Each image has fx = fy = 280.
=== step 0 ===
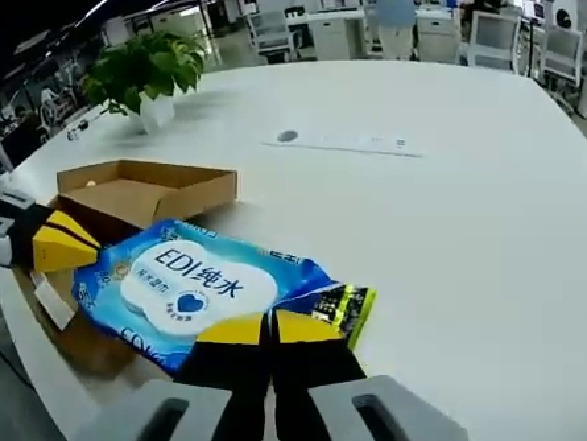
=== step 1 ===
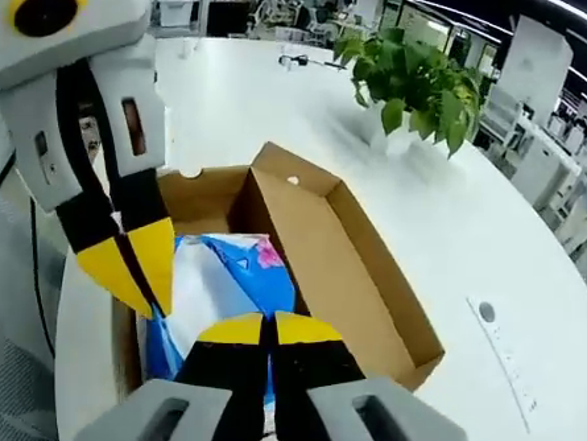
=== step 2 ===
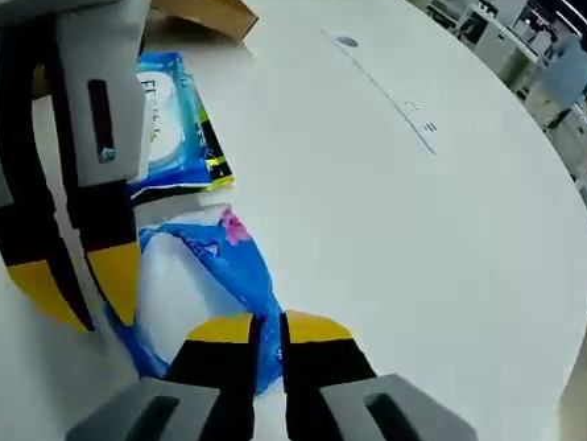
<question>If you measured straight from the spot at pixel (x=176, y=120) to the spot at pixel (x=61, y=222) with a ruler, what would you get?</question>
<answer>13.3 cm.</answer>
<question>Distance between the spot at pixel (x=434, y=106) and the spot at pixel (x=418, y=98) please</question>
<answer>3.1 cm.</answer>
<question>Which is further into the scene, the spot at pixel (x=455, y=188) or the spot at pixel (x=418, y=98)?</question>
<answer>The spot at pixel (x=418, y=98).</answer>
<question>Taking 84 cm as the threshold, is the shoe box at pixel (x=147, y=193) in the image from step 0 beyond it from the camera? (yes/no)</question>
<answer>No.</answer>
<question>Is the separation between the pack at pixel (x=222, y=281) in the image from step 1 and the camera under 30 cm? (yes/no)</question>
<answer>Yes.</answer>
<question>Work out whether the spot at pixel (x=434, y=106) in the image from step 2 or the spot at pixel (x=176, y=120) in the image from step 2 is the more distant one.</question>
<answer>The spot at pixel (x=434, y=106) in the image from step 2.</answer>
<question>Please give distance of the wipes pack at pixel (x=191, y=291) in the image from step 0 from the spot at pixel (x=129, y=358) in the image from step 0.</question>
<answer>18.5 cm.</answer>
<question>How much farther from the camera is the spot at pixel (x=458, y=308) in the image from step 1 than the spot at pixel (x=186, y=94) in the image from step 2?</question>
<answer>15.8 cm.</answer>
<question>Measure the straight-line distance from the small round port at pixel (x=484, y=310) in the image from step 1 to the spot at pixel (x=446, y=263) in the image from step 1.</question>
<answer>11.4 cm.</answer>
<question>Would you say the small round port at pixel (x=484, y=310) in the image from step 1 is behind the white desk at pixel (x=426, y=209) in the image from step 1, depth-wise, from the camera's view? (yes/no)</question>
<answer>No.</answer>
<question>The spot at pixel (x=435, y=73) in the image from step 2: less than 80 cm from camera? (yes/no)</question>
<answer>Yes.</answer>
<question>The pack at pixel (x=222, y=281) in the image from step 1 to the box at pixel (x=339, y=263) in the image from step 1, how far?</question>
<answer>20.4 cm.</answer>
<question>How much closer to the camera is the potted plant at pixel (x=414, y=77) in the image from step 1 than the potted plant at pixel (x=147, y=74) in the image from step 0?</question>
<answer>10.3 cm.</answer>
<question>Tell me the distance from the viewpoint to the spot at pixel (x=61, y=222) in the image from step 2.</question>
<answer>17.2 cm.</answer>
